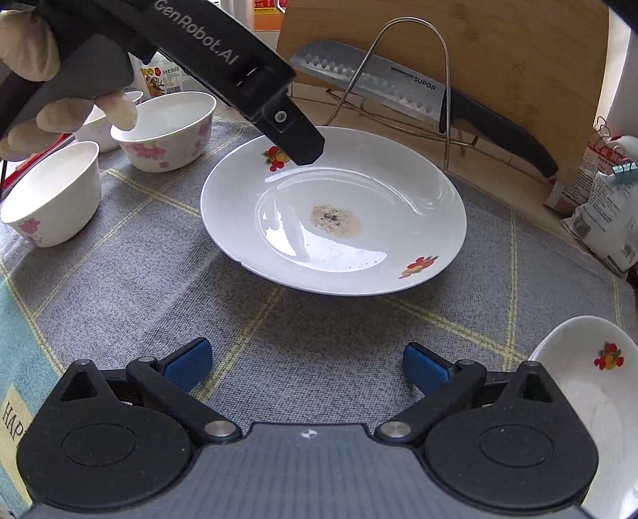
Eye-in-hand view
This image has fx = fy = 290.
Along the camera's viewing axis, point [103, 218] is 21 centimetres out.
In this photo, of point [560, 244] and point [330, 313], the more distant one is point [560, 244].
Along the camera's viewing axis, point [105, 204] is 22 centimetres out.
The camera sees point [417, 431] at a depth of 5 centimetres.
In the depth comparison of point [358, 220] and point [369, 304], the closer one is point [369, 304].
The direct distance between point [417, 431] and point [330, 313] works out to 11 centimetres.
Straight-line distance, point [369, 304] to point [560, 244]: 23 centimetres.
